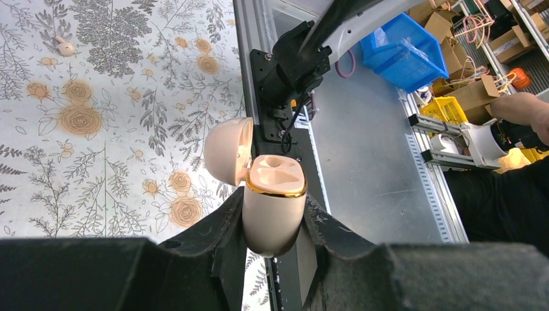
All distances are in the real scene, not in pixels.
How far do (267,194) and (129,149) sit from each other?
1.073 ft

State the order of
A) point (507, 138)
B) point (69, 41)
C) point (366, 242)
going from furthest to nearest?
point (507, 138) → point (69, 41) → point (366, 242)

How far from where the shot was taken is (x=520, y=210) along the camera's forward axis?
0.851 meters

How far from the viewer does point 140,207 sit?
0.339 meters

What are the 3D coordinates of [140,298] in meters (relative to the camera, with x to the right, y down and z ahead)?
(-0.017, 0.018, 0.035)

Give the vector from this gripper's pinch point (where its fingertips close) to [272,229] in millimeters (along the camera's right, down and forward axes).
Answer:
(1, 6, -53)

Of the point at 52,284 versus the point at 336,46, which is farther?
the point at 336,46

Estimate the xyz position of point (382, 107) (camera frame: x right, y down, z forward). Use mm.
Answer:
(286, -135, 741)

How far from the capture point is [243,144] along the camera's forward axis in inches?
3.76

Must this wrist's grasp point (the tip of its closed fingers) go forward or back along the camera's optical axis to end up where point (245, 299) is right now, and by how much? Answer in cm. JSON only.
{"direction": "forward", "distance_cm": 21.3}

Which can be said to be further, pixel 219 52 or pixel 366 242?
pixel 219 52

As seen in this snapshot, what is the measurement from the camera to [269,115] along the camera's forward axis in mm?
497

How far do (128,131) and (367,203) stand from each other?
44.3cm

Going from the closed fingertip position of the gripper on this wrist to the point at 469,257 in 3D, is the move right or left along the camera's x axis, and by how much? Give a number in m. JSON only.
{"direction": "right", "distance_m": 0.025}

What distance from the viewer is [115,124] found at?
362 mm

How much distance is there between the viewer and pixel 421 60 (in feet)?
2.405

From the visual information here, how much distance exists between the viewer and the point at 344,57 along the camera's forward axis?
731 millimetres

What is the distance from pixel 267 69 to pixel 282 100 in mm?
89

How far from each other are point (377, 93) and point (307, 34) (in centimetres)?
43.9

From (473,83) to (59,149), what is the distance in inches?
136.34

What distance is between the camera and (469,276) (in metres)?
0.031

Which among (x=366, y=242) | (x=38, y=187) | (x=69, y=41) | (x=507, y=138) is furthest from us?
(x=507, y=138)

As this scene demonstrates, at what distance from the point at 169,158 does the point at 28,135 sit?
152 mm

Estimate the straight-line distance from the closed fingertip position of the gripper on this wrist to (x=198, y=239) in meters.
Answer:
0.074

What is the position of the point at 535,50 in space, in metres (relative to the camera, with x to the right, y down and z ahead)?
(2.828, -1.177, 3.005)

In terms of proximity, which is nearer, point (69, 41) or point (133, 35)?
point (69, 41)

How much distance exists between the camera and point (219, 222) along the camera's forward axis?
9.4 cm
